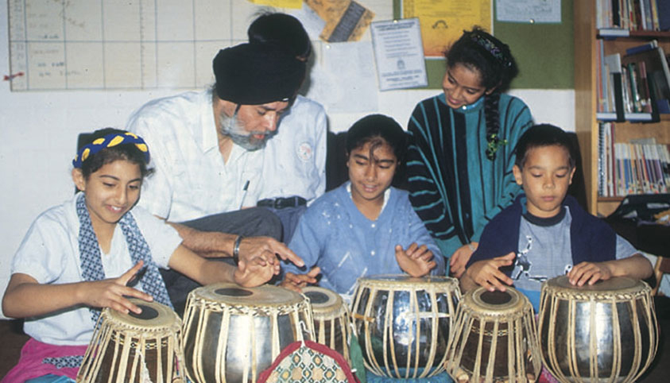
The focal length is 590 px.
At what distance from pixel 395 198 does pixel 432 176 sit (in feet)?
1.09

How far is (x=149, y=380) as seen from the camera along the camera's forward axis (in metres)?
1.62

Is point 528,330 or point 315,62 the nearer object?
point 528,330

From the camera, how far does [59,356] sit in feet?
5.93

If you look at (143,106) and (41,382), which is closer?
(41,382)

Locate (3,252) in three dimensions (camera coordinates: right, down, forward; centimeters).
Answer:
(-177, 32, 315)

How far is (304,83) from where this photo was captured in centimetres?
326

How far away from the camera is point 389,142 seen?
2461 millimetres

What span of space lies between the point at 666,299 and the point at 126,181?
285 cm

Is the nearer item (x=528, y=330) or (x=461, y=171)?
(x=528, y=330)

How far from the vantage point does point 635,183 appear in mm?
3420

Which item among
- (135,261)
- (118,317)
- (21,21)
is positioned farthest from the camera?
(21,21)

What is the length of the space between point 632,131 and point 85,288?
3232mm

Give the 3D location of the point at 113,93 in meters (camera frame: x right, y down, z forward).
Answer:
(-1.19, -0.53, 3.15)

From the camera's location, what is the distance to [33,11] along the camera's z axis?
10.2ft

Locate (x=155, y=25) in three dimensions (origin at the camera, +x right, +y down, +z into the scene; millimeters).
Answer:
(-957, -883, 3139)

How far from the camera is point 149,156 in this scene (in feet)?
7.98

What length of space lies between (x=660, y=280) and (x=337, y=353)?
233 cm

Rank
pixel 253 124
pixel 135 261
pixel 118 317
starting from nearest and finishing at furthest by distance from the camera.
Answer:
1. pixel 118 317
2. pixel 135 261
3. pixel 253 124

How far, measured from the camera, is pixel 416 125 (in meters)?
2.81

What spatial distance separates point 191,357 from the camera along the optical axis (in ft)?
5.49

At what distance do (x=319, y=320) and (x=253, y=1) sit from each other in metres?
2.06

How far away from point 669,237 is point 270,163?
78.4 inches
